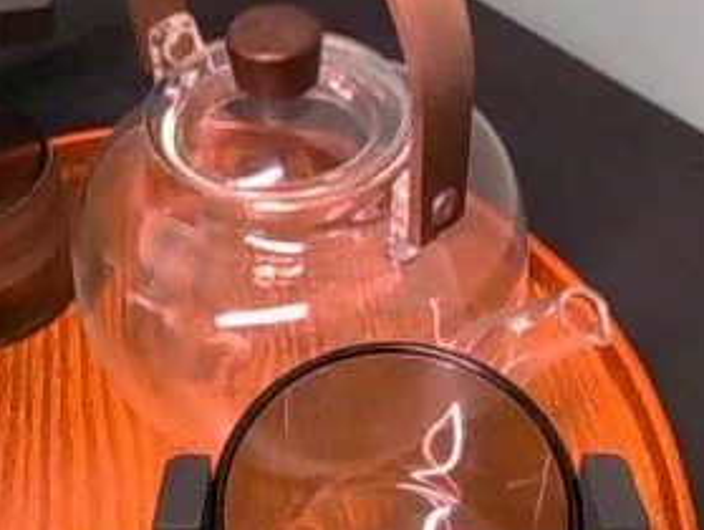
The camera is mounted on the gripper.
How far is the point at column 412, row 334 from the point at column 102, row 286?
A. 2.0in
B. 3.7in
B
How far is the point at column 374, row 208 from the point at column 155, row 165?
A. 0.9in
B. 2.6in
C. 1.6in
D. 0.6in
B
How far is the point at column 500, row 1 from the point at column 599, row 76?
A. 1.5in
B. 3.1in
B
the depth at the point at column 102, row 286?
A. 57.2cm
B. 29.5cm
B
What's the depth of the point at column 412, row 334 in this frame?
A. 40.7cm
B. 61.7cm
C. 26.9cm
C
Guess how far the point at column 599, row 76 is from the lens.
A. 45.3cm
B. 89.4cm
A
